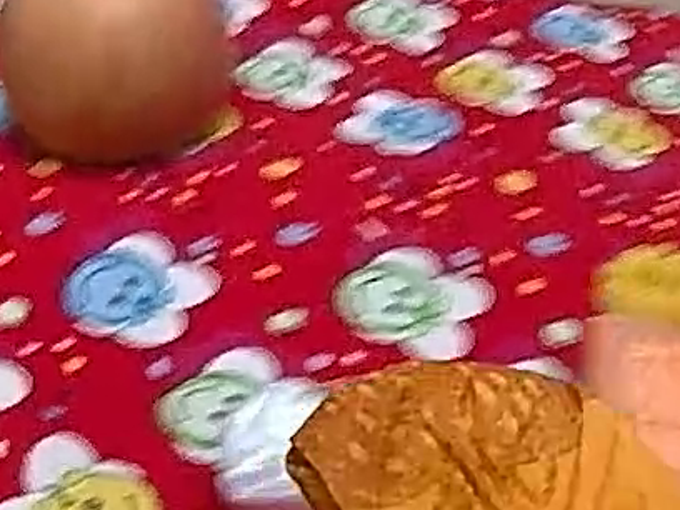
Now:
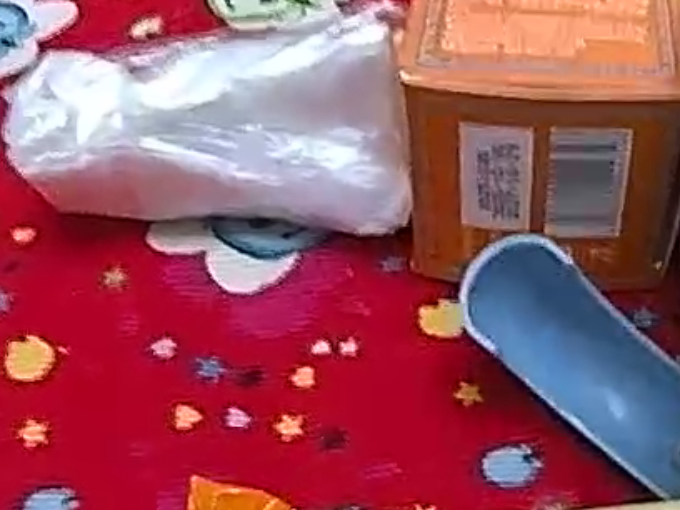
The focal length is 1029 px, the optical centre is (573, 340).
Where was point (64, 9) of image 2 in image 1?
[201, 279]
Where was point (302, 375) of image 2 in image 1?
out of view
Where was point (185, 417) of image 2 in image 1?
out of view
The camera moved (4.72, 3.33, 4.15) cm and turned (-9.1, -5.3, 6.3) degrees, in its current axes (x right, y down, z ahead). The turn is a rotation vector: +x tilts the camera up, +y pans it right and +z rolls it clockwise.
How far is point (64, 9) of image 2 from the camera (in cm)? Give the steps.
In image 1: (201, 279)
Lens distortion: too large to triangulate
Depth by eye: about 22.0 cm
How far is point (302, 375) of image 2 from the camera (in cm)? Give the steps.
In image 1: out of view, so can't triangulate
Depth by eye: about 16.4 cm
